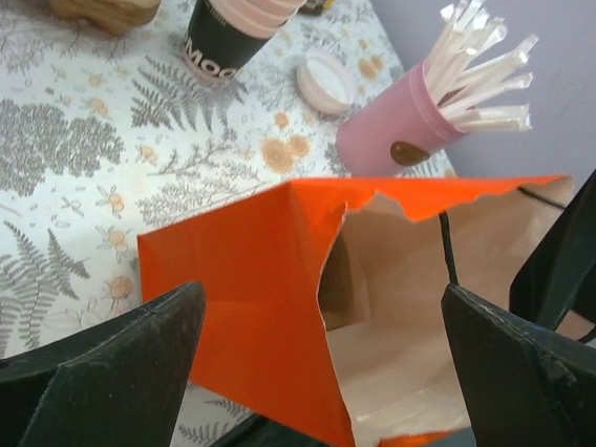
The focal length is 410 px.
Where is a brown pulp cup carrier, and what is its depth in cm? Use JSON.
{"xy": [118, 11], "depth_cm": 35.9}
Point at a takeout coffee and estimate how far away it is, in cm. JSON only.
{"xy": [229, 28], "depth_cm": 39.3}
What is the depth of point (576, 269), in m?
0.19
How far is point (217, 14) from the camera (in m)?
0.39
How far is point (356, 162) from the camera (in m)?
0.55
